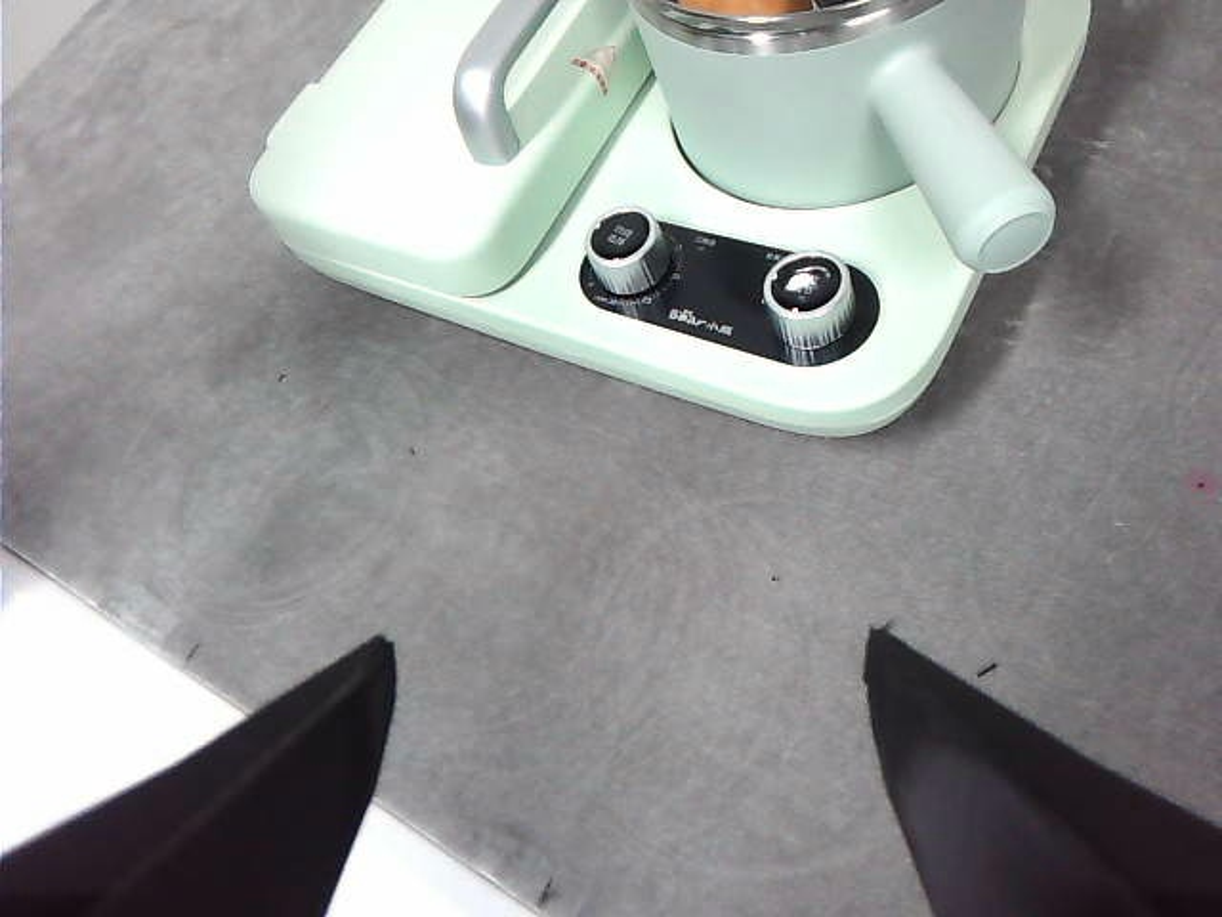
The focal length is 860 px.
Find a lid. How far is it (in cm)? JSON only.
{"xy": [367, 180], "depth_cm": 40.7}
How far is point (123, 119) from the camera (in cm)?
67.1
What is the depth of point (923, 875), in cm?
10.4
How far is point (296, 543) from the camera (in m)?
0.434
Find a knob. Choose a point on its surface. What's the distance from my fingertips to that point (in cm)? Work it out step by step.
Where the fingertips would meet: at (633, 662), depth ≈ 12.3 cm
Knob: at (625, 247), depth ≈ 35.9 cm
Forward = object depth - fingertip depth = 35.9 - 12.3 = 23.6 cm
Right of the fingertips ≈ -0.1 cm
Down from the fingertips ≈ -11.7 cm
Total distance = sqrt(forward^2 + right^2 + down^2) = sqrt(23.6^2 + (-0.1)^2 + (-11.7)^2) = 26.3 cm
